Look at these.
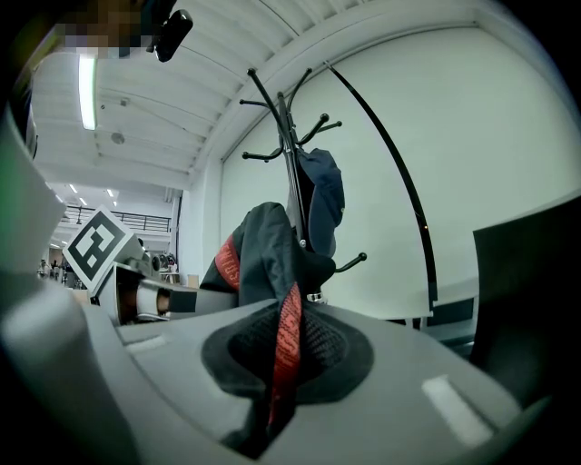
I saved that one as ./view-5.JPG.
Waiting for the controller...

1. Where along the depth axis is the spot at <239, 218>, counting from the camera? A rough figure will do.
48 inches
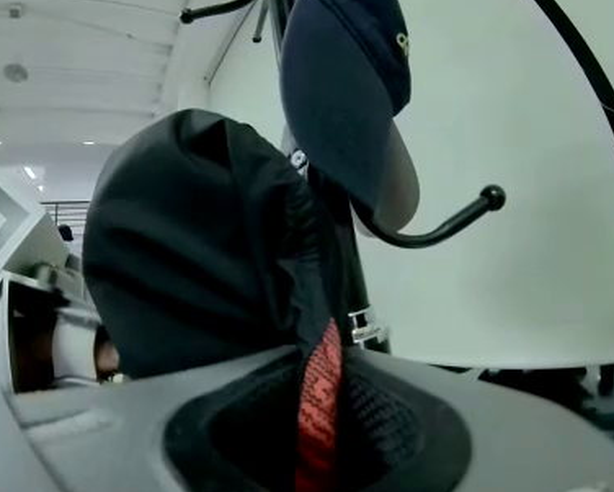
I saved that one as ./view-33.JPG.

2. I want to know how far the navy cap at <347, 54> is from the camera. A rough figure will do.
4 inches
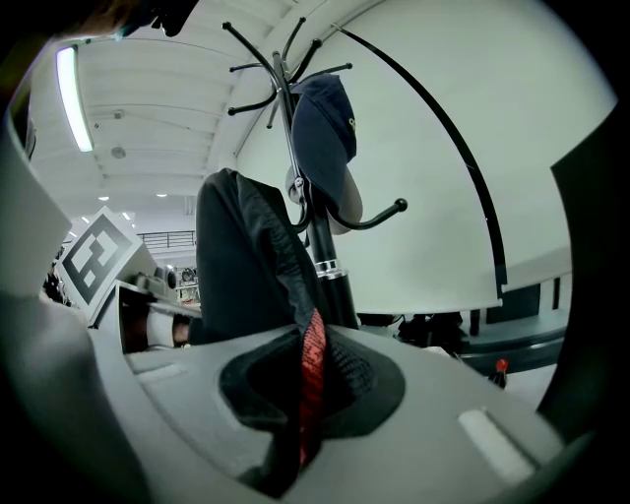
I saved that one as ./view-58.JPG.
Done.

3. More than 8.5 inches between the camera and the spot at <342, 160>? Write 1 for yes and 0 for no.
0
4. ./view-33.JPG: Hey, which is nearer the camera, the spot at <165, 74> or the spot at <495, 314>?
the spot at <495, 314>
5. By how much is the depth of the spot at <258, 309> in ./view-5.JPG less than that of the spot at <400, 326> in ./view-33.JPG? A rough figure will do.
18 inches
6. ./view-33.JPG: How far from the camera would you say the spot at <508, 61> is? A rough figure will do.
11 inches
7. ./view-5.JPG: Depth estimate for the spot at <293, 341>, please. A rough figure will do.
3 inches
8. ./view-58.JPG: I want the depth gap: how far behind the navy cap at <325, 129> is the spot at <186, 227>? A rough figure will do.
218 inches
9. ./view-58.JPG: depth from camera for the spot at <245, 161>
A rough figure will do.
53 inches
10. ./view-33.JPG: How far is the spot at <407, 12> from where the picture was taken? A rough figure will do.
17 inches
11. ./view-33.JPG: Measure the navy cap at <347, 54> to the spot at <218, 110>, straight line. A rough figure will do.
66 inches
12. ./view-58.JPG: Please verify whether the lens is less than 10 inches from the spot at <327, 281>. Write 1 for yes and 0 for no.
1
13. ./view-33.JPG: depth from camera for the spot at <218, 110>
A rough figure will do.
57 inches
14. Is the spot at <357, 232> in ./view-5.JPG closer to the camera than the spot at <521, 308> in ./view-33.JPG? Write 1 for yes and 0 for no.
0
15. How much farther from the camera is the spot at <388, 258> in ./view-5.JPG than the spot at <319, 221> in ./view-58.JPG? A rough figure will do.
11 inches
